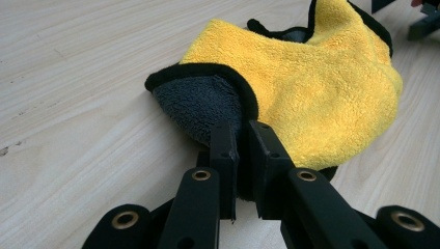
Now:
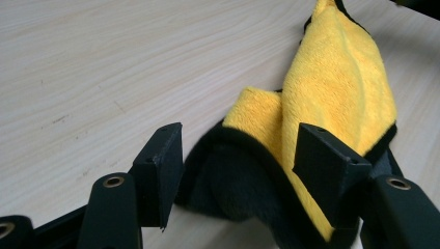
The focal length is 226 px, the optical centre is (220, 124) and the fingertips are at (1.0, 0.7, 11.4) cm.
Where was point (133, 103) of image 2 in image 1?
[75, 51]
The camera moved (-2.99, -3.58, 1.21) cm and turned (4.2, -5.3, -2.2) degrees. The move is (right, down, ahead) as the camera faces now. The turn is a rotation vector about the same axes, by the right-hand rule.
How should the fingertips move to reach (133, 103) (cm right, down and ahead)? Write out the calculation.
In image 1: (75, 51)
Lens distortion: small
Without the rotation = (75, 51) rotated by (-4.2, 5.3, 2.2) degrees = (108, 67)
Disparity in y = 67 - 103 = -36 px
Pixels from centre = 67 - 124 = -57 px
Depth = (focal length · move down - pixels from centre · move ahead) / disparity = (226 · (-3.58) - (-57) · 1.21) / (-36) = (-809.08 - (-68.97)) / (-36) = -740.11 / (-36) = 20.6 cm
Right of the camera = (x - centre x) · depth / focal length = (133 - 220) · 20.6 / 226 = -7.9 cm
Down from the camera = (y - centre y) · depth / focal length = (103 - 124) · 20.6 / 226 = -1.9 cm
Offset = (right, down, depth) - fingertips = (-7.9, -1.9, 20.6) - (1.0, 0.7, 11.4) = (-8.9, -2.6, 9.2) cm
Is that point where the fingertips would close? no
